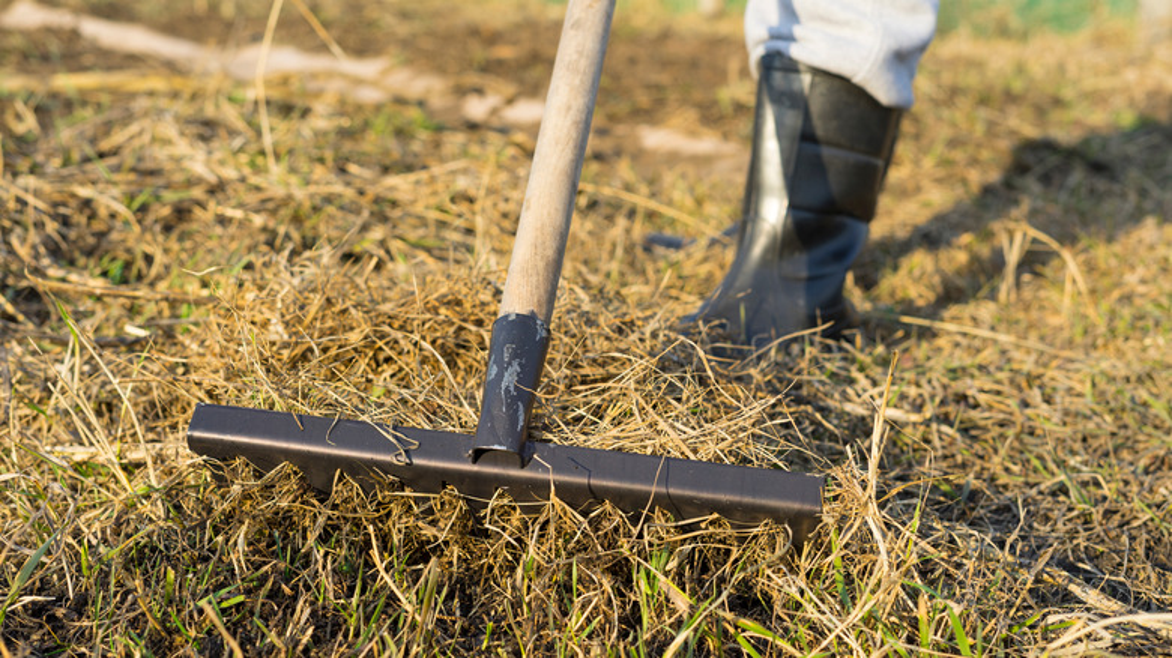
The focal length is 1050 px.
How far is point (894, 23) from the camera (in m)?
0.942
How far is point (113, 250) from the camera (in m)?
1.101
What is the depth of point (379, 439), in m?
0.674
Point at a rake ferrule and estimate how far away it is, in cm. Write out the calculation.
Position in the image: (510, 388)
Endpoints: (496, 460), (523, 314)
Size in the image = sqrt((523 - 496)^2 + (460 - 314)^2) = 148 px
True size ≈ 9.8 cm
Depth = focal length * true size / size in the image = 1050 * 9.8 / 148 = 69.5 cm
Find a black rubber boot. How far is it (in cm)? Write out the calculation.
Position in the image: (804, 203)
Endpoints: (768, 341), (834, 77)
Size in the image = sqrt((834 - 768)^2 + (341 - 77)^2) = 272 px
True size ≈ 26.0 cm
Depth = focal length * true size / size in the image = 1050 * 26.0 / 272 = 100.4 cm
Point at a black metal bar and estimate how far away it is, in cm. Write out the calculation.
Position in the image: (490, 476)
Endpoints: (188, 431), (819, 504)
Size in the image = sqrt((819 - 188)^2 + (504 - 431)^2) = 635 px
True size ≈ 40.1 cm
Depth = focal length * true size / size in the image = 1050 * 40.1 / 635 = 66.3 cm
